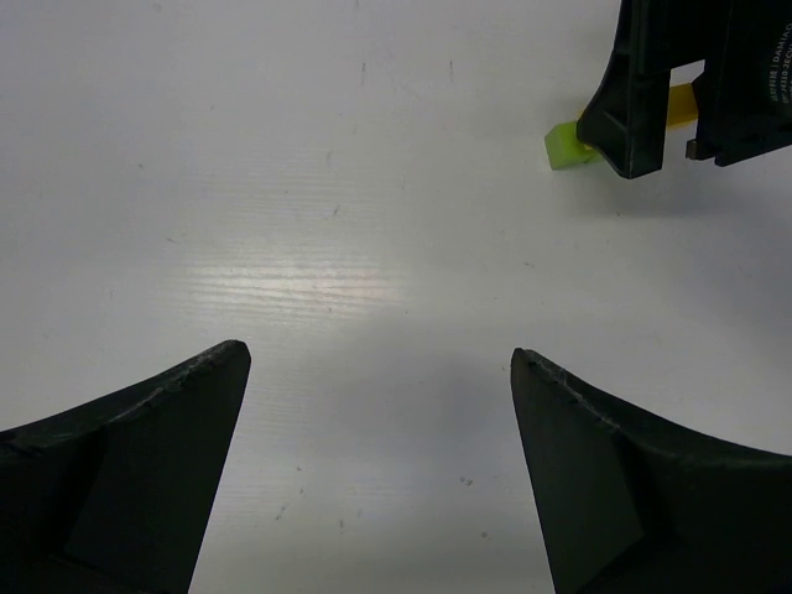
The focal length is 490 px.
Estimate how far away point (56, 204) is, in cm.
33.7
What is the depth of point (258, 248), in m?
0.34
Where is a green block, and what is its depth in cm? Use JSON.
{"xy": [567, 151], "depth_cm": 32.7}
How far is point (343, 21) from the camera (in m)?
0.35
